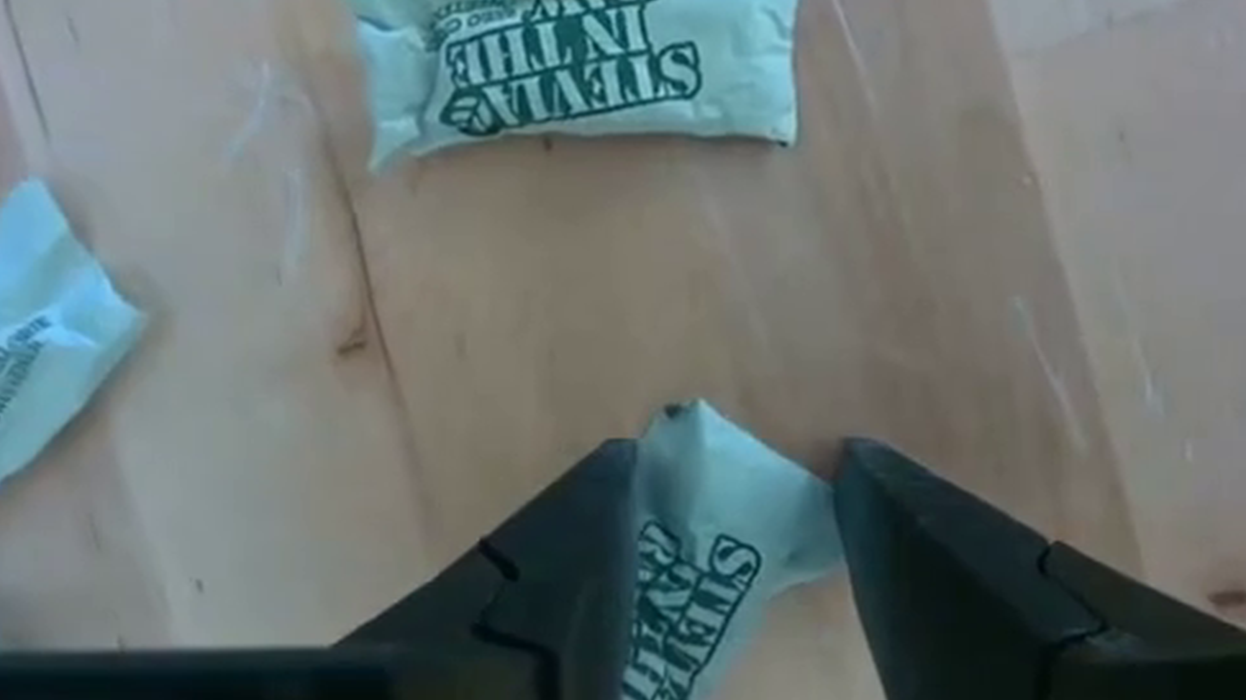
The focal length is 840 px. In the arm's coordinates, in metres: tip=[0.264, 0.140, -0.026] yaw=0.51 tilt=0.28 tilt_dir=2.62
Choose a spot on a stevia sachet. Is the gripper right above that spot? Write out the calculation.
Stevia sachet: at (698, 557)
Going straight down, the gripper lands at: (760, 482)
Offset right in the image ≈ -0.008 m
Offset up in the image ≈ -0.009 m
Image right, in the arm's axes = (cos(yaw), sin(yaw)) = (cos(0.51), sin(0.51)) = (0.873, 0.488)
Image up, in the arm's axes = (-sin(yaw), cos(yaw)) = (-0.488, 0.873)
Move = offset right * image right + offset up * image up = -0.008 * (0.873, 0.488) + (-0.009) * (-0.488, 0.873) = (-0.003, -0.012) m
Target = tip + move = (0.264, 0.140) + (-0.003, -0.012) = (0.261, 0.128) m
Distance to move = sqrt((-0.003)^2 + (-0.012)^2) = 0.012 m
Lined up (within 0.02 m)? 0.012 < 0.02, so yes
